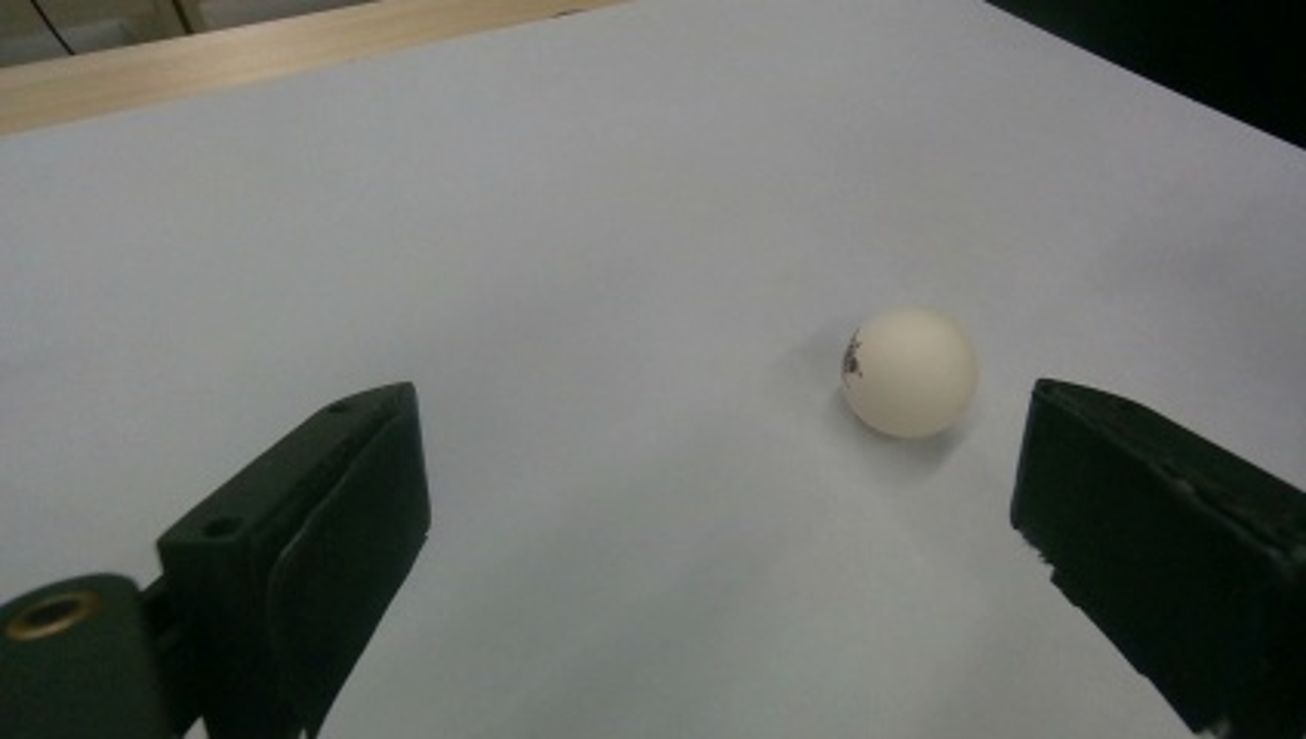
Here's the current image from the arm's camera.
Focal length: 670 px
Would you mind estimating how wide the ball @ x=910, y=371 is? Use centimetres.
Approximately 3.9 cm.
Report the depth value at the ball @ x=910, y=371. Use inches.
Depth: 7.5 in.
